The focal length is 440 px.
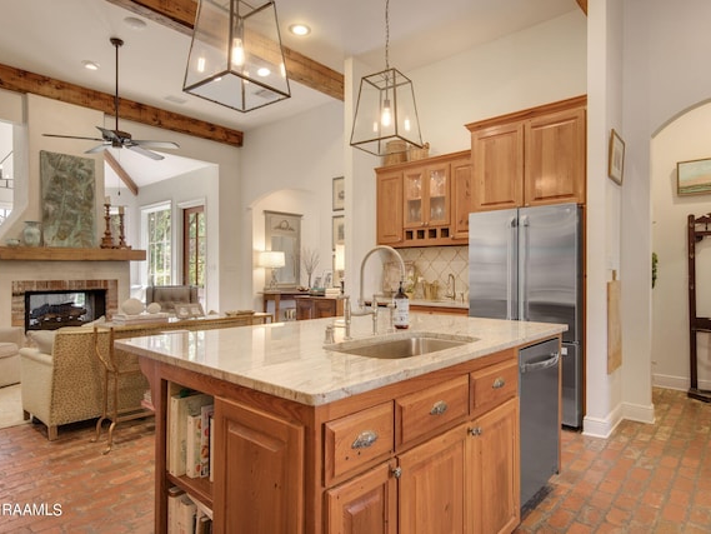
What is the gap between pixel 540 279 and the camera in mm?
3513

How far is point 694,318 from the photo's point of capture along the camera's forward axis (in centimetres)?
431

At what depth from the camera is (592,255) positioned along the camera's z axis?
3.33 metres

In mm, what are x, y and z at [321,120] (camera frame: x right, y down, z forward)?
(-485, -2101, 6316)

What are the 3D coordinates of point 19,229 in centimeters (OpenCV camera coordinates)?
(-414, -46, 538)

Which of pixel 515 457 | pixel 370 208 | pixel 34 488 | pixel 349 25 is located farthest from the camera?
pixel 370 208

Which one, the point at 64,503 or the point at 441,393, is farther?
the point at 64,503

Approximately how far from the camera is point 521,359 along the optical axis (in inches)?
82.4

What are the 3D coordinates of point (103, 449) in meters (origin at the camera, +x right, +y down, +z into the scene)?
(-1.74, 1.26, 3.02)

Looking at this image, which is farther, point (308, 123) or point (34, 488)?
point (308, 123)

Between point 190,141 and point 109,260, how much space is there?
86.8 inches

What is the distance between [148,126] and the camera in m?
6.42

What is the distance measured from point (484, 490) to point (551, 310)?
2090 mm

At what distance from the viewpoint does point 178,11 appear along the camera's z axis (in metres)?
3.65

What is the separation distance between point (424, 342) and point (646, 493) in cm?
155

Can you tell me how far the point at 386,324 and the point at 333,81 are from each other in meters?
3.63

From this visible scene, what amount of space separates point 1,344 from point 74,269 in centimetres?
155

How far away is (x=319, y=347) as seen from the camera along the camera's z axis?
178 cm

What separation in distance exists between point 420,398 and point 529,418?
1014 millimetres

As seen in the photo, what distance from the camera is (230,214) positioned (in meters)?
7.46

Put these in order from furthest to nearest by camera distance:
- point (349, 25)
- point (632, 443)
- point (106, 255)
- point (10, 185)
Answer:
point (10, 185)
point (106, 255)
point (349, 25)
point (632, 443)

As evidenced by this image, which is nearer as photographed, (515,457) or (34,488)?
(515,457)

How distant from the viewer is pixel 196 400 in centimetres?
173
